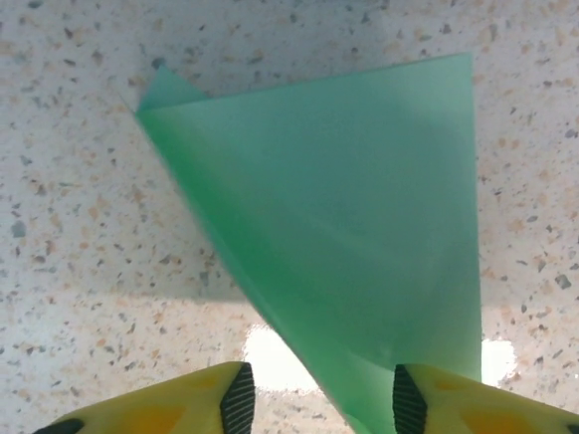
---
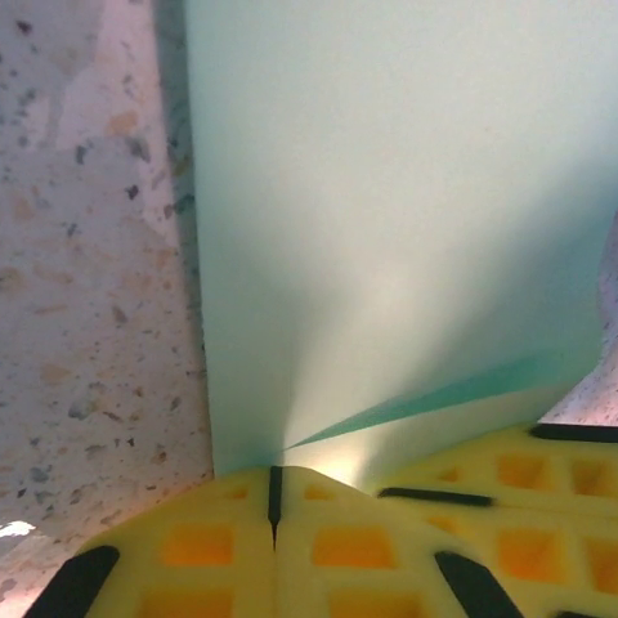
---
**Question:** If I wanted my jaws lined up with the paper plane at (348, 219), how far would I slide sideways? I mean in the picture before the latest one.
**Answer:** Around 0.6 cm right.

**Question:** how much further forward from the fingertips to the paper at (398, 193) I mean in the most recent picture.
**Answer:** Approximately 0.9 cm.

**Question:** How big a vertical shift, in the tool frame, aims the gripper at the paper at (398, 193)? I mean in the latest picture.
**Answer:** 5.4 cm up.

